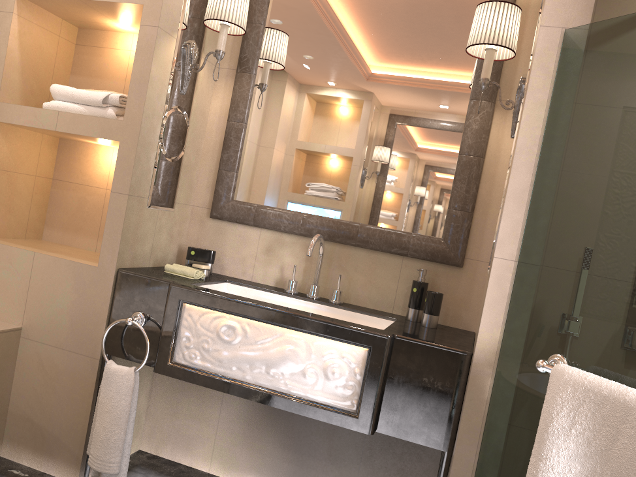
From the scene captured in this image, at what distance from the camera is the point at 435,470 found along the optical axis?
2.26 metres

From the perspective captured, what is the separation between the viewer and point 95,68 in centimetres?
268

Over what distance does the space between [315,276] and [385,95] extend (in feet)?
2.65

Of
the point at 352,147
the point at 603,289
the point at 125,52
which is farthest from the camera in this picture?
the point at 603,289

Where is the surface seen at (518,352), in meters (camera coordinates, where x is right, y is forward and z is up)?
(1.19, 3.42, -0.67)

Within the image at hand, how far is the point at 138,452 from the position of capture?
102 inches

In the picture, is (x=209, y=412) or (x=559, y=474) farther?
(x=209, y=412)

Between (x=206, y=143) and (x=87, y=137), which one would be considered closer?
(x=87, y=137)

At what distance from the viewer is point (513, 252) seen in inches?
61.7

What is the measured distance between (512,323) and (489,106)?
1656 mm

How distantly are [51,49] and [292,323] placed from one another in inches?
67.2

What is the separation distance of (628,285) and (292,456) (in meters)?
2.51

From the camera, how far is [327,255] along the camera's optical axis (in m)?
2.48

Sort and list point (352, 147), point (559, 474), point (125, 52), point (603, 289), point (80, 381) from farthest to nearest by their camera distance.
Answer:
point (603, 289)
point (125, 52)
point (352, 147)
point (80, 381)
point (559, 474)

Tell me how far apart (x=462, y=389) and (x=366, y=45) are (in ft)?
4.74

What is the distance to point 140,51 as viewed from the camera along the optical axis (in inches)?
86.1

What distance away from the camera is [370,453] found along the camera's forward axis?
91.6 inches

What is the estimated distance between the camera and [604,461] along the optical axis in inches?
46.5

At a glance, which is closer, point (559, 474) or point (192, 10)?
point (559, 474)

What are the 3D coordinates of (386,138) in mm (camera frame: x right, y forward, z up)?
(285, 2401, 413)

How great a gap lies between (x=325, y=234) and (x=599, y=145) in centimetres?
242

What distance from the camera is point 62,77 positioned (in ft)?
8.78

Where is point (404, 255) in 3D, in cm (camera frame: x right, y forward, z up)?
(35, 236, -7)
